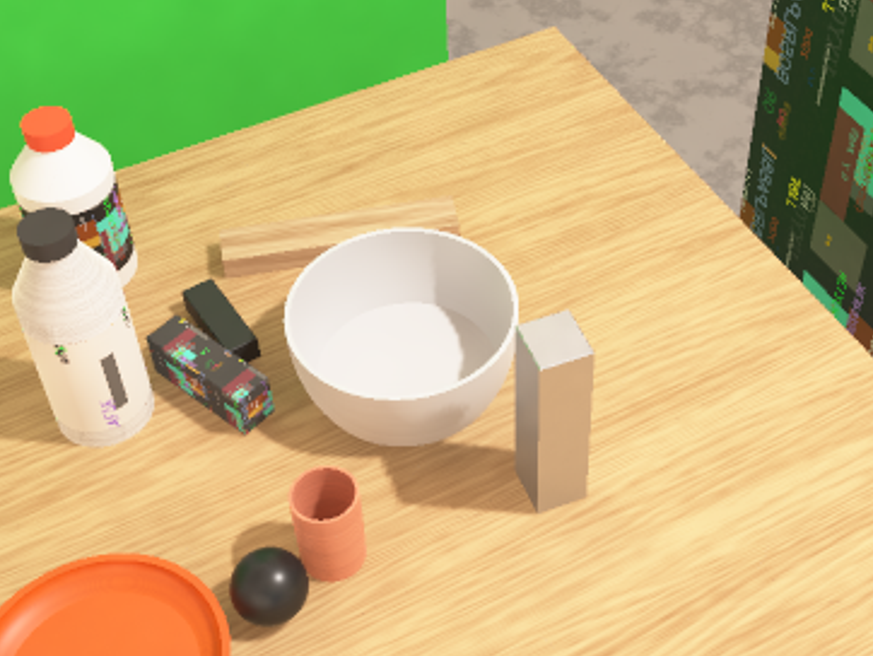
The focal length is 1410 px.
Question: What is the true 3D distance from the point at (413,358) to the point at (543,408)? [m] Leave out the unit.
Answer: 0.17

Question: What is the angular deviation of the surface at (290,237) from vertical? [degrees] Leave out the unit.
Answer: 89

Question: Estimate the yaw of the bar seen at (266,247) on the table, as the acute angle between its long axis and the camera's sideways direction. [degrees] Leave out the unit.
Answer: 10

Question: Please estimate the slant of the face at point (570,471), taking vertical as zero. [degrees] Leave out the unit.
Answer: 0

